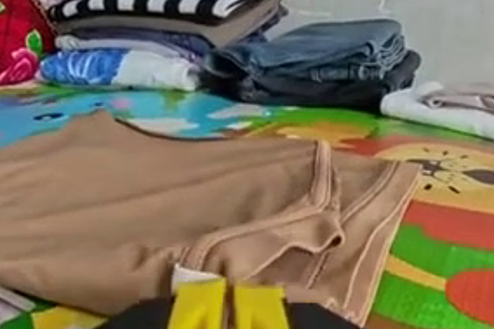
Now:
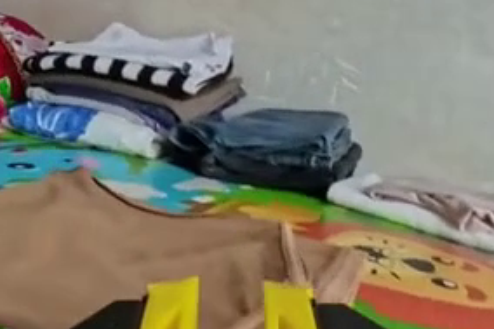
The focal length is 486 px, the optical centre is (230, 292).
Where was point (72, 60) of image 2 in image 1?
[95, 1]
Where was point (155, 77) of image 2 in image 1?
[183, 5]
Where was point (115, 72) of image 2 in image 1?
[141, 6]
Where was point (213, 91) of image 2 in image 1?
[248, 12]
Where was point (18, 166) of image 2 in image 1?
[45, 117]
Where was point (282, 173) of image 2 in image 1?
[328, 88]
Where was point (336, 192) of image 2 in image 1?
[390, 103]
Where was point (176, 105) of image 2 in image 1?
[208, 31]
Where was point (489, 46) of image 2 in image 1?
out of view
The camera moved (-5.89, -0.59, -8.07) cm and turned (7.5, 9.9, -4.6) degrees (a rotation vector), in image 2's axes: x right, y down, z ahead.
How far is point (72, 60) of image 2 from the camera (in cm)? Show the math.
Match in image 1: (95, 1)
Lens distortion: too large to triangulate
Depth by eye ≈ 122.2 cm
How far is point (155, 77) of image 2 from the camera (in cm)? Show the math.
Match in image 1: (183, 5)
Lens distortion: too large to triangulate
Depth by eye ≈ 120.6 cm
